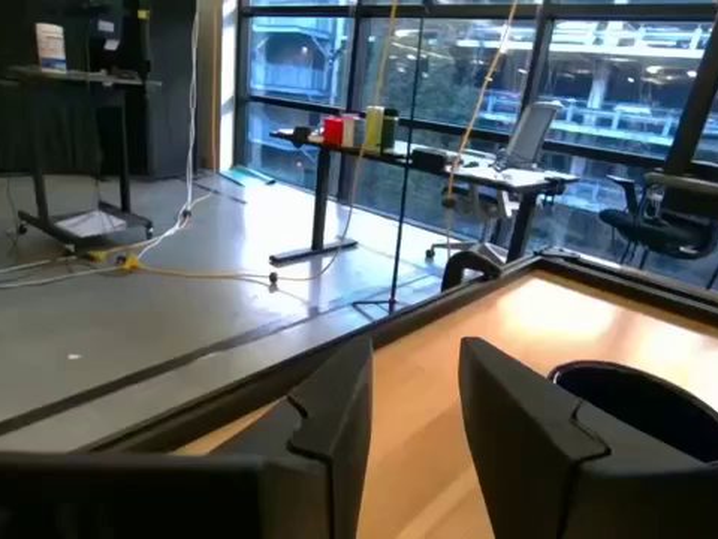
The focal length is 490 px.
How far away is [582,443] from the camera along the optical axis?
0.062 meters

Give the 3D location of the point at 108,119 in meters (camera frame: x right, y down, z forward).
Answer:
(-1.773, -1.063, 3.402)

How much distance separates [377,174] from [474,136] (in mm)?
799

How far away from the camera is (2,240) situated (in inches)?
107.76

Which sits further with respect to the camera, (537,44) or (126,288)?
(537,44)

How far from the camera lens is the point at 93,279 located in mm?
2437

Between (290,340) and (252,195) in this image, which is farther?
(252,195)

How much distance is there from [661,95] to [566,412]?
337.8 cm

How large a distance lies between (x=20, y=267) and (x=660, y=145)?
141.92 inches

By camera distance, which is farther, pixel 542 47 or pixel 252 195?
pixel 252 195

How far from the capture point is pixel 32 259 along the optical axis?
2541mm

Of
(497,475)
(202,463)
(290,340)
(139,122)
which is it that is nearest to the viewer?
(202,463)

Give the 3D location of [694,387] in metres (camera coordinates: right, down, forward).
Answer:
(0.348, 0.122, 0.498)

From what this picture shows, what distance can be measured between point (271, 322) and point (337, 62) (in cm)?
261.2

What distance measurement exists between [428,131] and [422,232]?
2.530 ft

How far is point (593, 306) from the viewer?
678 mm

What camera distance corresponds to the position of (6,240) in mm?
2746

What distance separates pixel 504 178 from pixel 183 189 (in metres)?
3.058

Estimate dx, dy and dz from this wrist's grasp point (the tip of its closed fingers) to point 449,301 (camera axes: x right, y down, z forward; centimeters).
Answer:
(10.0, 1.9, 48.3)

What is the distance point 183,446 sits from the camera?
1.064 feet

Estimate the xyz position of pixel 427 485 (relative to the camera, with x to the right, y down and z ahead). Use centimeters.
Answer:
(4.5, 14.4, 32.1)

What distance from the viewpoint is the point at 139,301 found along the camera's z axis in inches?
89.91

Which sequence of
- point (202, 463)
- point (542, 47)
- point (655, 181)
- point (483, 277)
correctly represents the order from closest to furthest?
point (202, 463) → point (483, 277) → point (655, 181) → point (542, 47)

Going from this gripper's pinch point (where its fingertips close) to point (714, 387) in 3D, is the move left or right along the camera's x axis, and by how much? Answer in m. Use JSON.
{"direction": "right", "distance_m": 0.363}

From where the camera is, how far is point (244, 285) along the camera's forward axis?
2.611 meters

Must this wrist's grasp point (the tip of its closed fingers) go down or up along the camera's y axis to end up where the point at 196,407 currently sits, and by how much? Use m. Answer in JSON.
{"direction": "down", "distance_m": 0.079}

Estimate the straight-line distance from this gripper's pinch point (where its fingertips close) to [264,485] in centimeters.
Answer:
7.6
